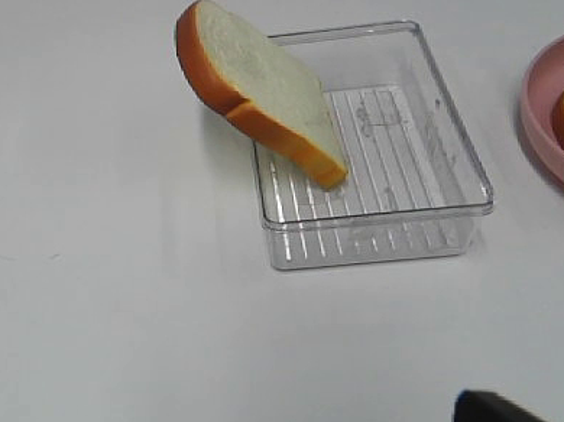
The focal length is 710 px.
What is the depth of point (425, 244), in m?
0.44
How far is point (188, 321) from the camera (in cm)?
42.9
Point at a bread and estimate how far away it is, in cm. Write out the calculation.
Position in the image: (240, 72)
Opposite edges: (176, 26), (341, 148)
Size in pixels = √((341 − 176)² + (148 − 26)²) = 205 px
Real size ≈ 13.8 cm
Distance from the camera = focal length × real size ÷ size in pixels = 710 × 13.8 ÷ 205 = 47.8 cm
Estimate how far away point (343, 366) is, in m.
0.40
